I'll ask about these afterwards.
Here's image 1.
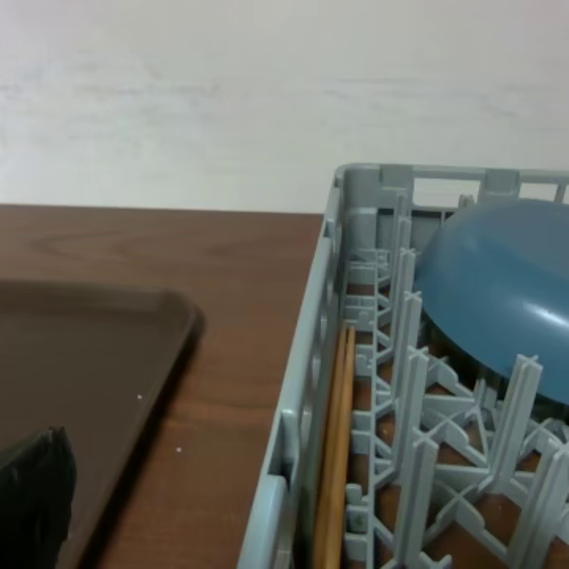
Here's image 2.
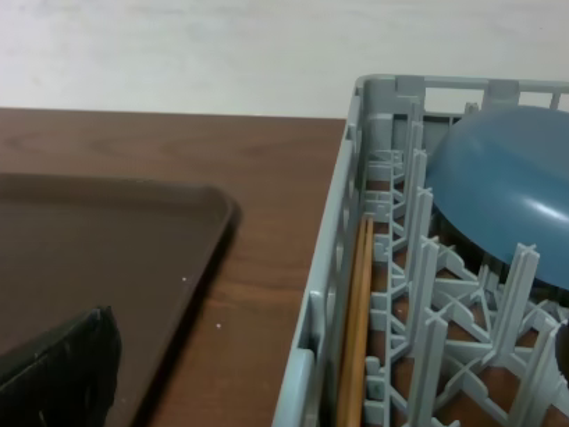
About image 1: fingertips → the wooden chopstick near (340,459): 0.18 meters
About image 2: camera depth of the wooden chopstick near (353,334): 0.27 meters
